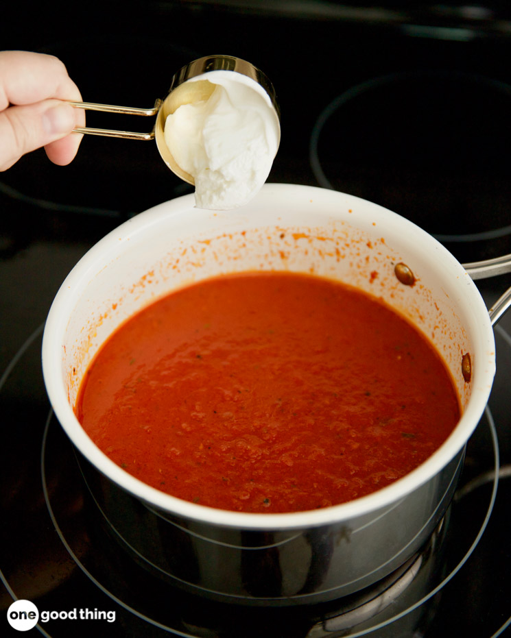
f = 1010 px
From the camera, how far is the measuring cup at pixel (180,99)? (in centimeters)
I'd say 45.4 cm.
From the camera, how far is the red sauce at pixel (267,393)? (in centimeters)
I'd say 48.9 cm.
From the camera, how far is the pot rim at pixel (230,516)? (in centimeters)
I'd say 37.2 cm.
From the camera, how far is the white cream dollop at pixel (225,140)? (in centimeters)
I'd say 45.8 cm.
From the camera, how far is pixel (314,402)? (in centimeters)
I'd say 48.4 cm.
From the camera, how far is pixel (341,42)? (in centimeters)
I'd say 60.7 cm.
